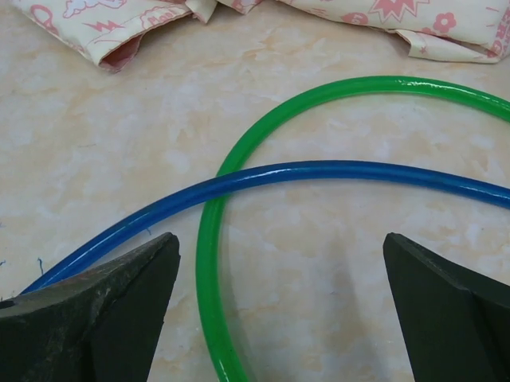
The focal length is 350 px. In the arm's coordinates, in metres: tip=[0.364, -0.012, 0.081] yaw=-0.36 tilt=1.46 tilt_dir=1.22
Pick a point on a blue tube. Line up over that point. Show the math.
Blue tube: pixel (280, 173)
Going straight down, the gripper lands at: (288, 290)
Error right in the picture ≈ -0.006 m
Error up in the picture ≈ 0.075 m
Picture right, in the arm's axes = (cos(yaw), sin(yaw)) = (cos(-0.36), sin(-0.36)) = (0.936, -0.352)
Picture up, in the arm's axes = (-sin(yaw), cos(yaw)) = (0.352, 0.936)
Move = error right × picture right + error up × picture up = -0.006 × (0.936, -0.352) + 0.075 × (0.352, 0.936) = (0.021, 0.072) m
Goal = tip + move = (0.364, -0.012) + (0.021, 0.072) = (0.385, 0.060) m
Distance to move = √(0.021² + 0.072²) = 0.075 m
Lined up before moving (within 0.02 m)? 0.075 ≥ 0.02, so no
